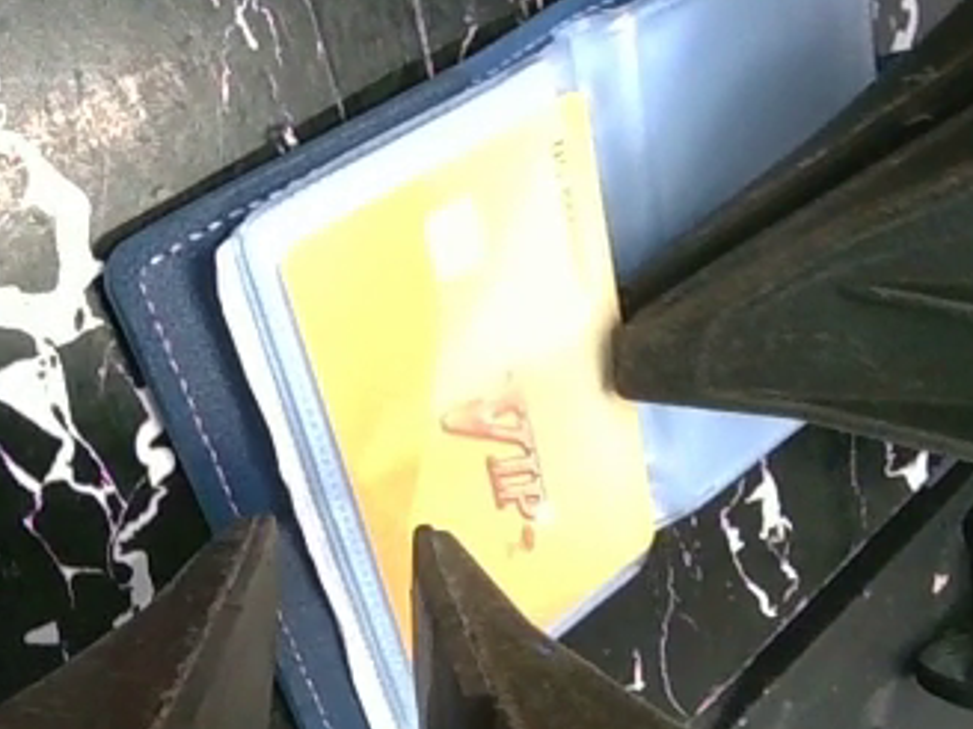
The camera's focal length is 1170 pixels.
**how far till the fingertips are even with the yellow card at (464, 401)
[meters]**
0.03 m

**so is the yellow card at (464, 401) left of the tool tip or what
Options: Yes | No**
No

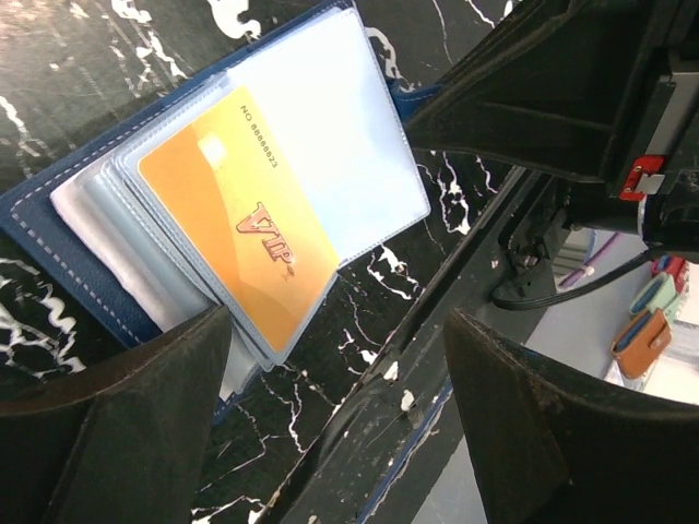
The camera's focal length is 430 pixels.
**how far till the fingertips are even with the orange card at (235, 234)
[meters]**
0.02 m

**so is the orange card at (235, 234) left of the tool tip or what
Options: Yes | No**
Yes

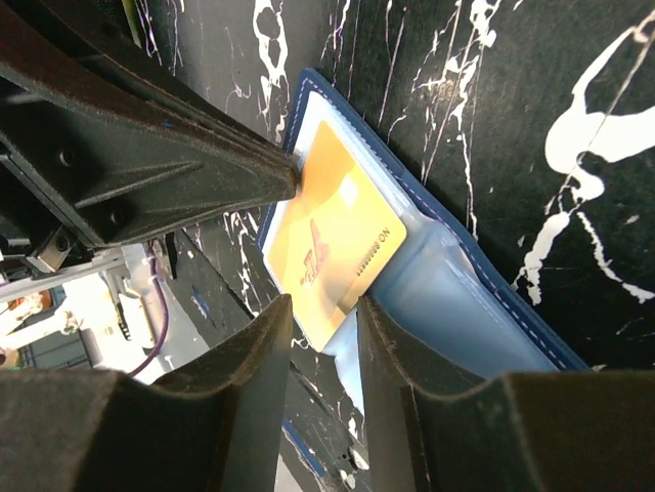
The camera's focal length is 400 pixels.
**how far till the fingertips are even with the yellow card at (328, 246)
[meters]**
0.02 m

**so is the open card holder at (461, 277) left of the tool tip or what
Options: No | Yes**
No

